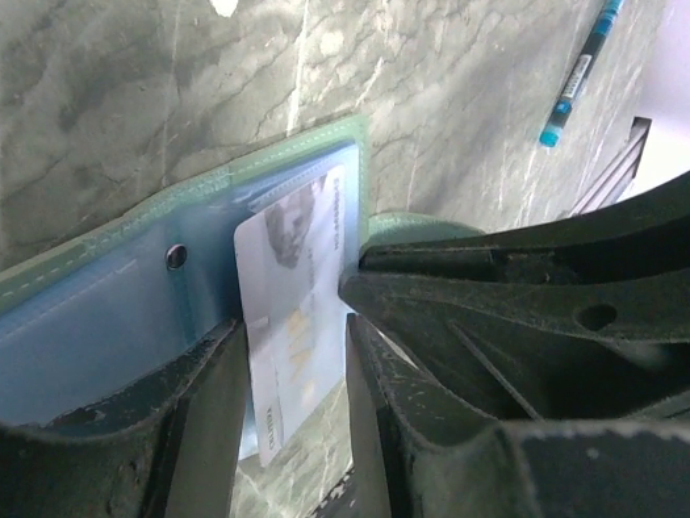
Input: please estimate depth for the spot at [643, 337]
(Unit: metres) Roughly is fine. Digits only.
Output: 0.12
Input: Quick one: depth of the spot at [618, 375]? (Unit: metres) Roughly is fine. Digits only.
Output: 0.14
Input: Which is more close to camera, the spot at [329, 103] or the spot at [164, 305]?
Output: spot at [164, 305]
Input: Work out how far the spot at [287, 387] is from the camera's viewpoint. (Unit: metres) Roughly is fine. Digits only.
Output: 0.17
